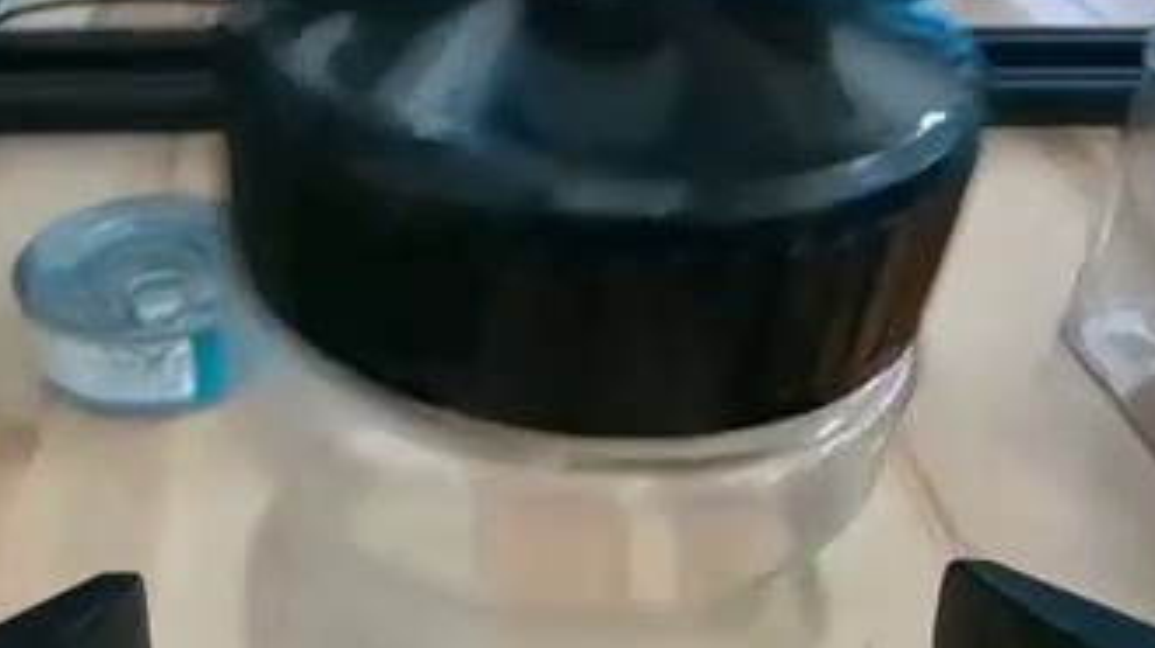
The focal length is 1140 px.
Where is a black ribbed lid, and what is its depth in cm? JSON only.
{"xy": [596, 176], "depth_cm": 7.9}
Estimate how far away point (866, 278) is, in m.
0.084
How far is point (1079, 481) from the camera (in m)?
0.357
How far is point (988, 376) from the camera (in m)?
0.396
